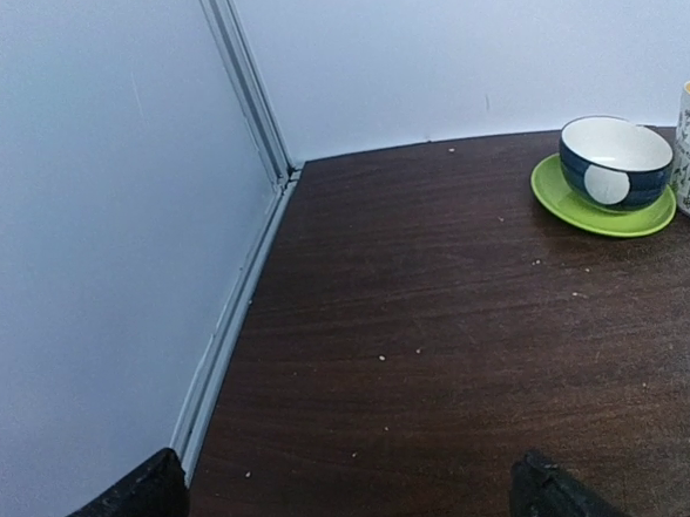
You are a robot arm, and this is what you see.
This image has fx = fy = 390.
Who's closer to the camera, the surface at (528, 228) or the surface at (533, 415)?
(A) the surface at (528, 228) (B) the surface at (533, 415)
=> B
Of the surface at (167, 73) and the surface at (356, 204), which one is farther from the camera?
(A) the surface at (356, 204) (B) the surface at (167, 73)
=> A
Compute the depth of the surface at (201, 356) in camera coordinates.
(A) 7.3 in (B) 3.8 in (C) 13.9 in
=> C
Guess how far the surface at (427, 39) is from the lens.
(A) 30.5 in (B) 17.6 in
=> B
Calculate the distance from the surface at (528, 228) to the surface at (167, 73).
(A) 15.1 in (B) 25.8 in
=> A
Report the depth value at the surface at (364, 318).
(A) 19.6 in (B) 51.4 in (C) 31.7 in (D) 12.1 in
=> D
